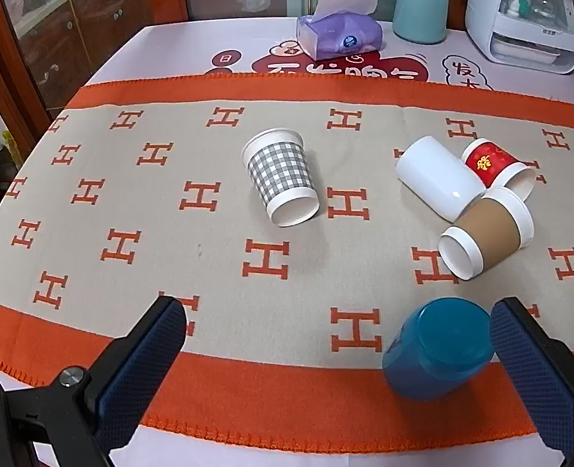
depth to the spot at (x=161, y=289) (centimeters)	35.4
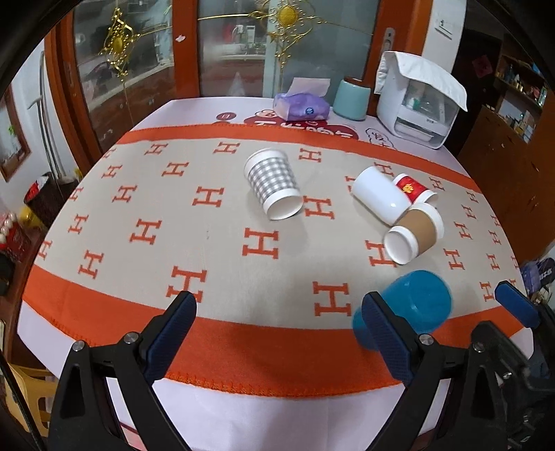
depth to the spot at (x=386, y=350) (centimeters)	7.6
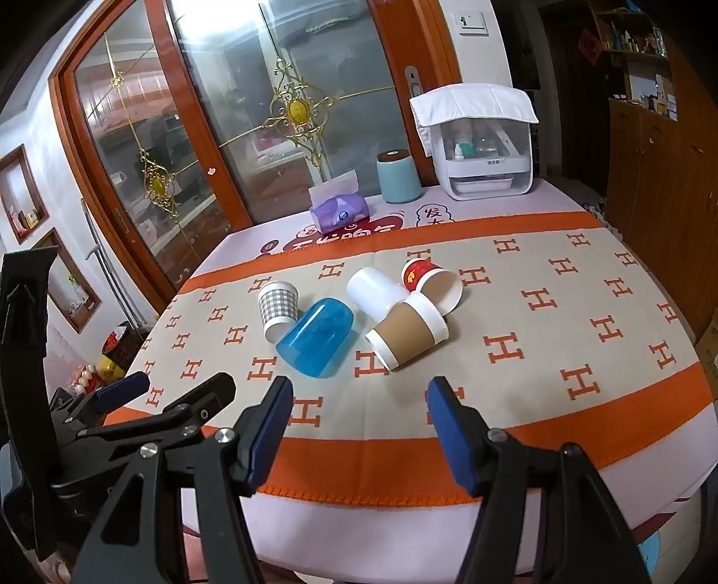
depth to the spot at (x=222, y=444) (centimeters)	7.2
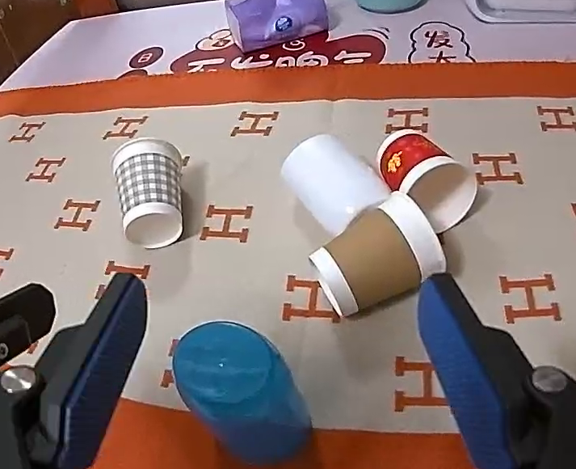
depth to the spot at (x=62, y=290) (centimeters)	43.2
